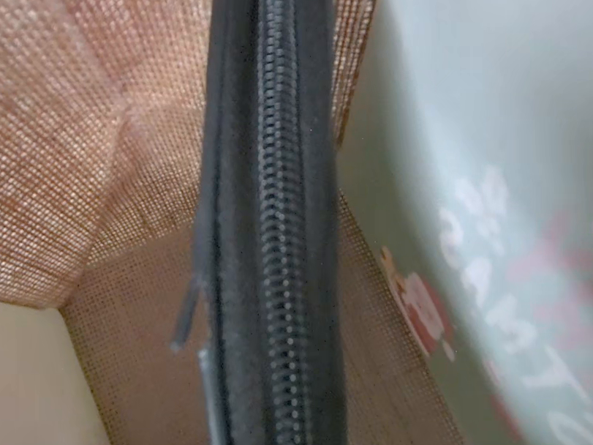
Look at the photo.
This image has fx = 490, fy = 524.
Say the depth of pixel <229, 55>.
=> 7.7 centimeters
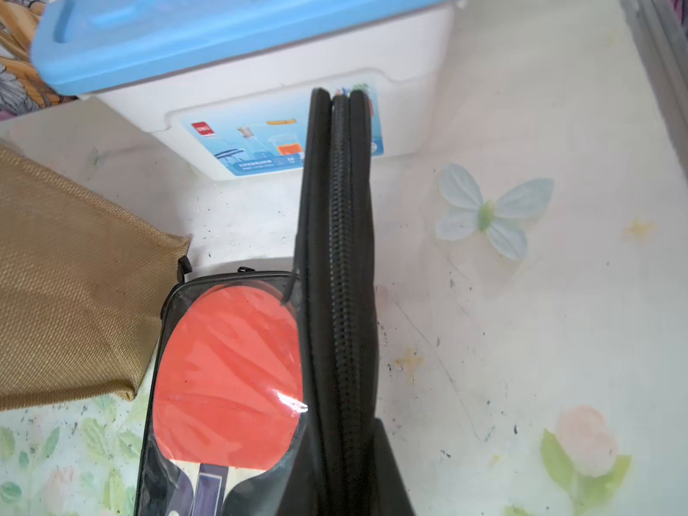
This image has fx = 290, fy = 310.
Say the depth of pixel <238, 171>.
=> 34.2 centimeters
